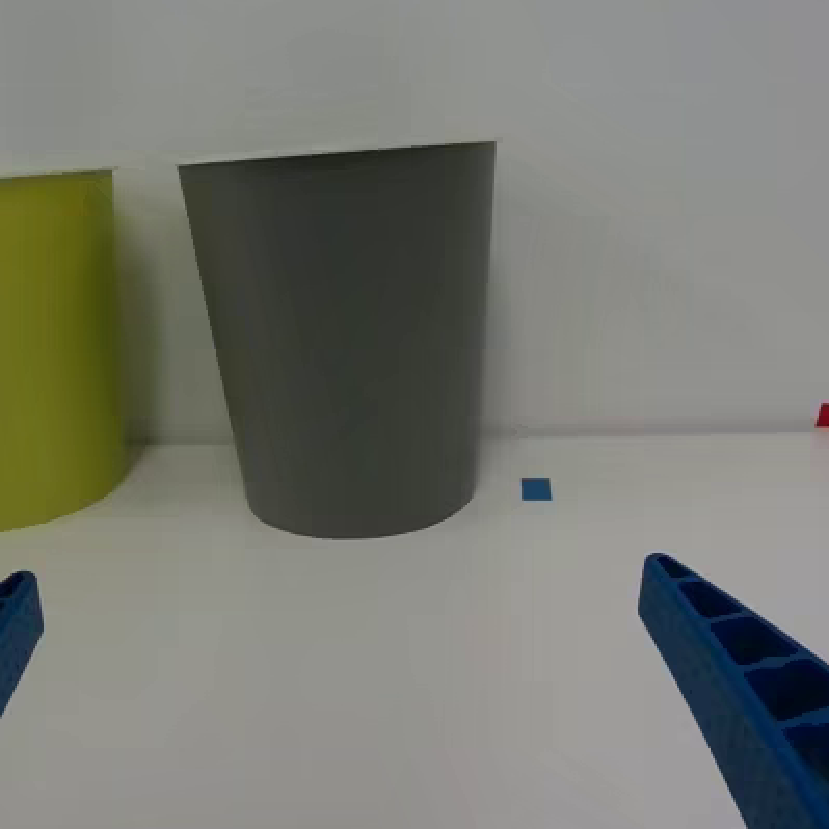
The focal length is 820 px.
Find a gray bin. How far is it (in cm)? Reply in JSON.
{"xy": [350, 333], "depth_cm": 45.2}
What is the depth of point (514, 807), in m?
0.282
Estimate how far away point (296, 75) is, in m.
0.605
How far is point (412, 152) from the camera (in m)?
0.425
